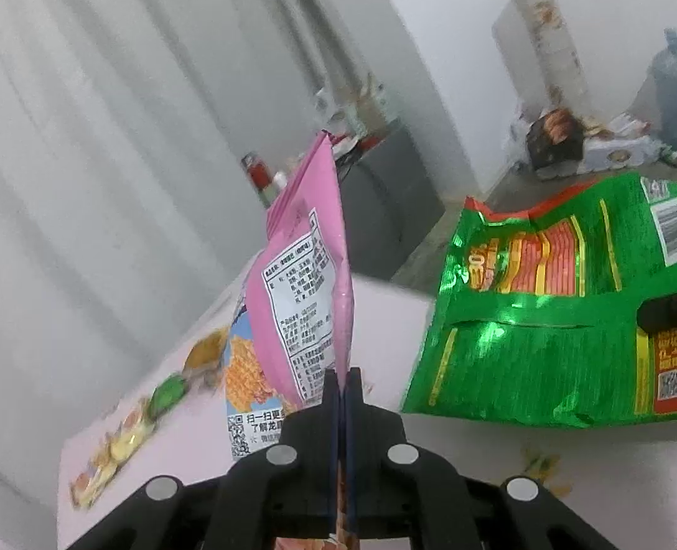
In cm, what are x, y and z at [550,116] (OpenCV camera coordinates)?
(77.9, -59.6, 117.6)

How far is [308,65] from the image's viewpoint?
1.30m

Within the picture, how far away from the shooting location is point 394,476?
0.235 feet

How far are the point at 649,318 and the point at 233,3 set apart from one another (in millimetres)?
1445

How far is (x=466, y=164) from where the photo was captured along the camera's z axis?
53.61 inches

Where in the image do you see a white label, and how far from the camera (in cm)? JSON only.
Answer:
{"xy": [300, 290], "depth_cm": 14.1}

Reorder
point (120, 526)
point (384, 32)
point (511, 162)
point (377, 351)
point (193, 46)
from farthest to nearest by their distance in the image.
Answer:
point (511, 162) → point (384, 32) → point (193, 46) → point (377, 351) → point (120, 526)

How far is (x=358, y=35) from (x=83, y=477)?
1508 mm

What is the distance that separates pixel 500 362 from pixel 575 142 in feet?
4.12

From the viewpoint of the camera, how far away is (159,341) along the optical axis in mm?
987

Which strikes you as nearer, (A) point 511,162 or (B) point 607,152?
(B) point 607,152

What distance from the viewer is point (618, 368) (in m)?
0.16

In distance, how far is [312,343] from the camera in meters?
0.13

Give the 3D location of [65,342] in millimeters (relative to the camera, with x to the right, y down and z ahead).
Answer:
(-722, 171, 812)

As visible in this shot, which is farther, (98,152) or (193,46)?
(193,46)

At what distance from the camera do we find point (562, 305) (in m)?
0.21

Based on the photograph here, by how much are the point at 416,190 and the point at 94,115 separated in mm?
1073

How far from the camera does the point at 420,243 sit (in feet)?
4.48
